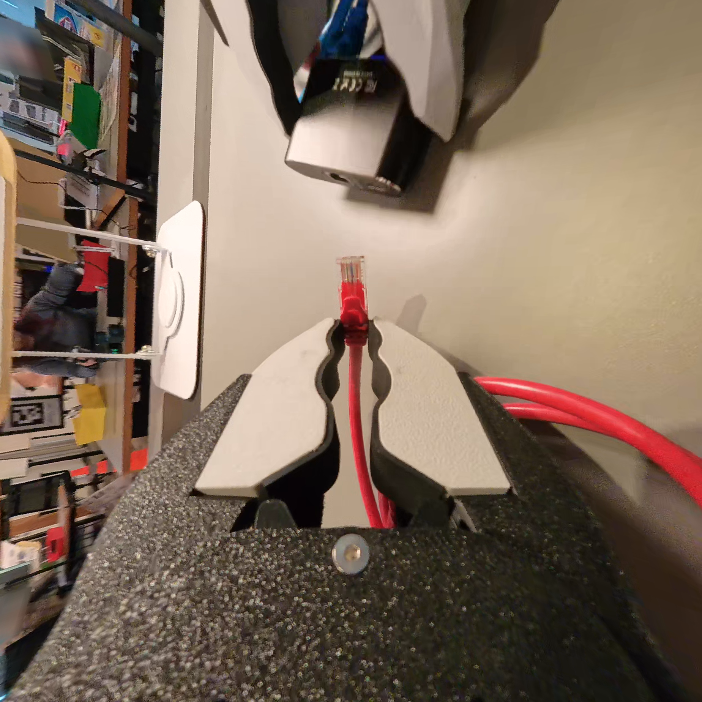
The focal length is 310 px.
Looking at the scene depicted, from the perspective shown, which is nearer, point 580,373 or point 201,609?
point 201,609

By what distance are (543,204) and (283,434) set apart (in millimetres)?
125

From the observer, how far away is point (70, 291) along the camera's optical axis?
5.745 ft

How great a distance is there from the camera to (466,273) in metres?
0.136

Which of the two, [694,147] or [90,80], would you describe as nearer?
[694,147]

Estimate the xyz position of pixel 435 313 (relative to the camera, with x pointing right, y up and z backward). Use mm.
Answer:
(41, 18, -146)

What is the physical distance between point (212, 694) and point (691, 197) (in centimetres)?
15.5

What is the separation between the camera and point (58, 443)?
15.934 feet

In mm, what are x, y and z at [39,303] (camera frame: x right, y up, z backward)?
(-1781, 273, -1767)

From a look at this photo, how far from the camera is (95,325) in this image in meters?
1.845

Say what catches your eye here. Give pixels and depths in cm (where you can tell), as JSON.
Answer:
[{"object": "red ethernet cord", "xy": [581, 415]}, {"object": "black switch", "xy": [344, 147], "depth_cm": 14.8}, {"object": "beige table", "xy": [581, 218], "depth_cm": 10.7}]

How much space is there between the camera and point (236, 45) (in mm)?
144

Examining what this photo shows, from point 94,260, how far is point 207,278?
1620 mm

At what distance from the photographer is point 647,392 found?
0.312 feet

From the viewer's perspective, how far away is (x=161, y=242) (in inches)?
16.79

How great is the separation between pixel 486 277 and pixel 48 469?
6.788 meters

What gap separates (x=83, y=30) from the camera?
55.59 inches

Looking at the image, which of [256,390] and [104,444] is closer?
[256,390]
